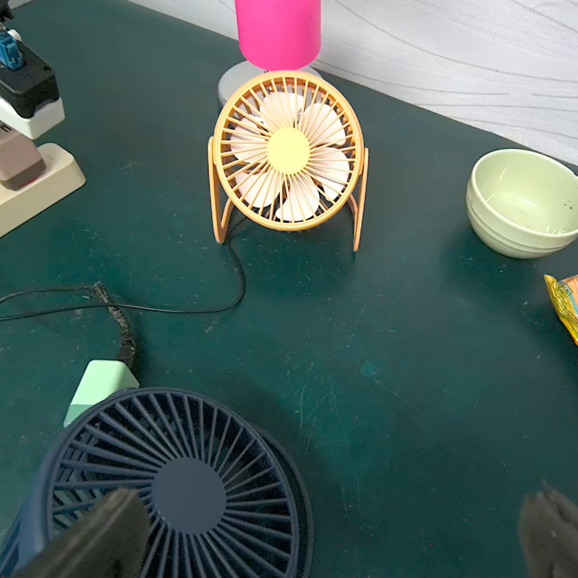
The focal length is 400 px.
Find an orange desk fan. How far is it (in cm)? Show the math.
Location: (288, 155)
Edges: (208, 154), (368, 164)
Apparent size = √((368 − 208)² + (164 − 154)²) = 160 px
Actual size ≈ 14.1 cm
Depth = focal length × actual size / apparent size = 400 × 14.1 / 160 = 35.2 cm
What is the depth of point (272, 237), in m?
0.424
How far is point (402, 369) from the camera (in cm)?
34.8
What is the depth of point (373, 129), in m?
0.551
